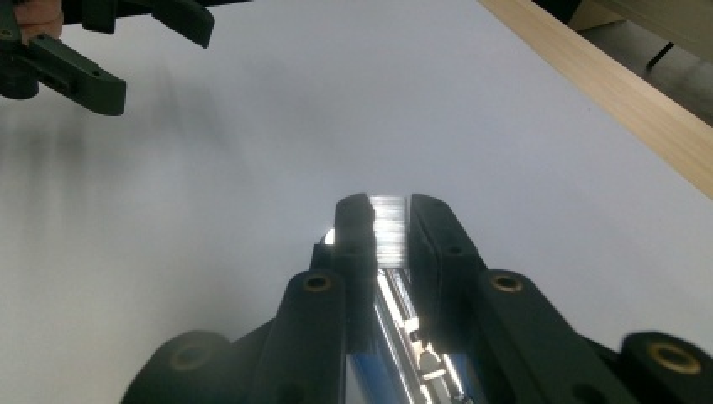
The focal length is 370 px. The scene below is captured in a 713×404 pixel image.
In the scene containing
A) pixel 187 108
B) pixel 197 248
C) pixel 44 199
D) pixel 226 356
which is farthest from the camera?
pixel 187 108

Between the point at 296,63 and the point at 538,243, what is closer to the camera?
the point at 538,243

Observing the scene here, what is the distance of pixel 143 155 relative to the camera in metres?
0.266

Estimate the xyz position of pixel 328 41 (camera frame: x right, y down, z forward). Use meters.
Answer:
(-0.027, -0.159, 0.362)

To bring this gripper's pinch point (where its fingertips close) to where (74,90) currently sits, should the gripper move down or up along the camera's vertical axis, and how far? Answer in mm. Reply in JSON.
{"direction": "up", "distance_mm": 60}

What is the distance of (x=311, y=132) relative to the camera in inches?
11.13

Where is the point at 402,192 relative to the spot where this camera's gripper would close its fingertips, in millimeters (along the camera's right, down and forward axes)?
(23, -12, 134)

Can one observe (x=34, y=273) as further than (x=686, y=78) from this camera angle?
No

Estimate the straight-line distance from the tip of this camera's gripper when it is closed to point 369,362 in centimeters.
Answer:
8.8

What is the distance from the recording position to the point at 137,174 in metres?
0.256

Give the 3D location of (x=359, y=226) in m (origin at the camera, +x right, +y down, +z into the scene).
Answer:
(0.001, 0.006, 0.087)

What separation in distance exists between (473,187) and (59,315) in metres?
0.255

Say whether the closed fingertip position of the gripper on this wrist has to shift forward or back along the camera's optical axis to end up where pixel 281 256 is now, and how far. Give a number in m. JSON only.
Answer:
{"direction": "forward", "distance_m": 0.104}

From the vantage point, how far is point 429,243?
8.2 cm

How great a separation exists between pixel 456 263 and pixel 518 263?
0.161 metres

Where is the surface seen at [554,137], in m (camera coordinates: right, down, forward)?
(0.152, -0.049, 0.280)

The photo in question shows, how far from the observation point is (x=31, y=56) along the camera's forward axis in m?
0.167

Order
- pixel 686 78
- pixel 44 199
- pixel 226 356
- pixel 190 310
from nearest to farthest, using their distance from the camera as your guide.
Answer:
pixel 226 356
pixel 190 310
pixel 44 199
pixel 686 78

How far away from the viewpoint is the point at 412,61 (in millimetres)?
341

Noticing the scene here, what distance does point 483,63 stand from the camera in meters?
0.339

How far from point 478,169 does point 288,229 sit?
0.456 ft

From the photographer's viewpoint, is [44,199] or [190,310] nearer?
[190,310]

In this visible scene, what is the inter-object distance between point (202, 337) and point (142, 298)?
0.561 feet

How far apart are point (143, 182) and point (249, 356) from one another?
0.232m

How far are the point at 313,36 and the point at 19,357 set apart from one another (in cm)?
33.2

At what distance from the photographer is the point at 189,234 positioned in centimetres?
22.6

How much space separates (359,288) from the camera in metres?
0.076
